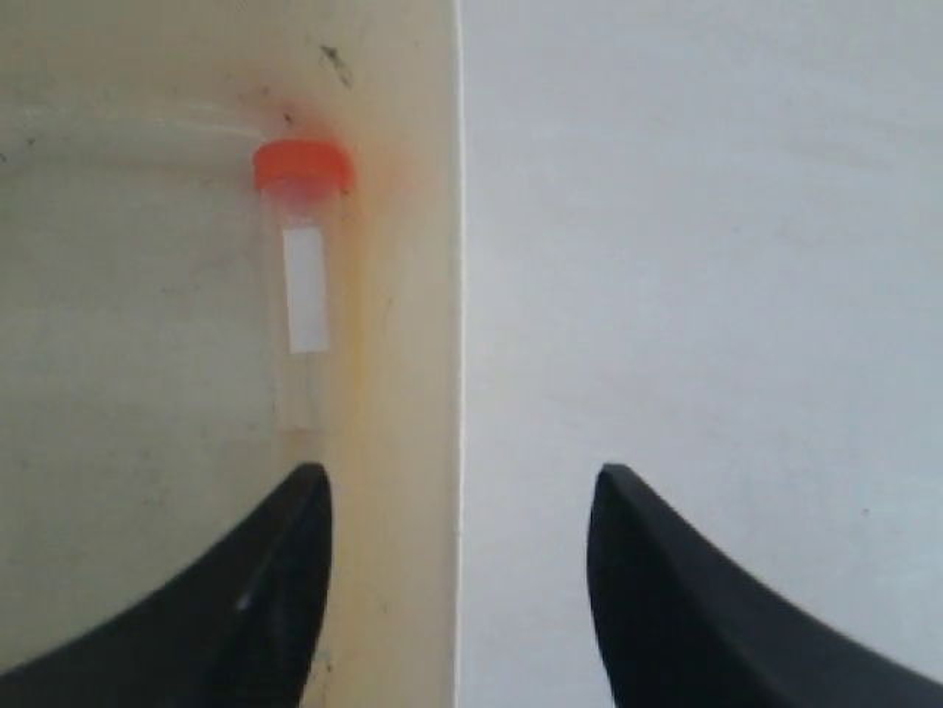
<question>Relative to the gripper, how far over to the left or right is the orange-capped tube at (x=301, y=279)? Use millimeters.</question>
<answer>64 mm to the left</answer>
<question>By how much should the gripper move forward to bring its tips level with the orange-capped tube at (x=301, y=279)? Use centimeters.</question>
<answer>17.6 cm</answer>
